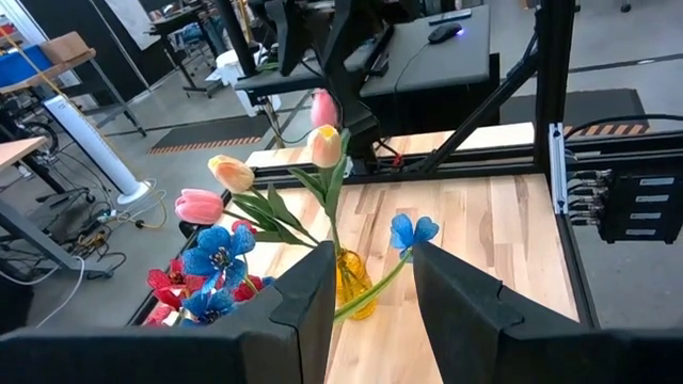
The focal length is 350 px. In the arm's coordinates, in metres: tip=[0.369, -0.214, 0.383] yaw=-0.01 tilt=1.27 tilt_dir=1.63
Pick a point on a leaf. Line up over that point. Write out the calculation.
Leaf: pixel (279, 207)
Going straight down, the gripper lands: below the picture
Gap right in the picture ≈ -0.128 m
Gap up in the picture ≈ 0.242 m
Picture right, in the arm's axes = (cos(yaw), sin(yaw)) = (cos(-0.01), sin(-0.01)) = (1.000, -0.010)
Picture up, in the arm's axes = (-sin(yaw), cos(yaw)) = (0.010, 1.000)
Move = gap right × picture right + gap up × picture up = -0.128 × (1.000, -0.010) + 0.242 × (0.010, 1.000) = (-0.126, 0.243) m
New position = tip + move = (0.369, -0.214) + (-0.126, 0.243) = (0.243, 0.029) m
Distance to move = √((-0.126)² + 0.243²) = 0.274 m
Lined up before the move (within 0.02 m)? 0.274 ≥ 0.02, so no
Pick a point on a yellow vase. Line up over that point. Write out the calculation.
Yellow vase: pixel (354, 283)
Going straight down, the gripper lands: below the picture
Gap right in the picture ≈ -0.069 m
Gap up in the picture ≈ 0.238 m
Picture right, in the arm's axes = (cos(yaw), sin(yaw)) = (cos(-0.01), sin(-0.01)) = (1.000, -0.010)
Picture up, in the arm's axes = (-sin(yaw), cos(yaw)) = (0.010, 1.000)
Move = gap right × picture right + gap up × picture up = -0.069 × (1.000, -0.010) + 0.238 × (0.010, 1.000) = (-0.067, 0.239) m
New position = tip + move = (0.369, -0.214) + (-0.067, 0.239) = (0.302, 0.025) m
Distance to move = √((-0.067)² + 0.239²) = 0.248 m
Lined up before the move (within 0.02 m)? 0.248 ≥ 0.02, so no
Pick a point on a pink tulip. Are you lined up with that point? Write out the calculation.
Pink tulip: pixel (197, 203)
Going straight down, the gripper lands: below the picture
Gap right in the picture ≈ -0.186 m
Gap up in the picture ≈ 0.194 m
Picture right, in the arm's axes = (cos(yaw), sin(yaw)) = (cos(-0.01), sin(-0.01)) = (1.000, -0.010)
Picture up, in the arm's axes = (-sin(yaw), cos(yaw)) = (0.010, 1.000)
Move = gap right × picture right + gap up × picture up = -0.186 × (1.000, -0.010) + 0.194 × (0.010, 1.000) = (-0.184, 0.196) m
New position = tip + move = (0.369, -0.214) + (-0.184, 0.196) = (0.185, -0.018) m
Distance to move = √((-0.184)² + 0.196²) = 0.269 m
Lined up (within 0.02 m)? 0.269 ≥ 0.02, so no
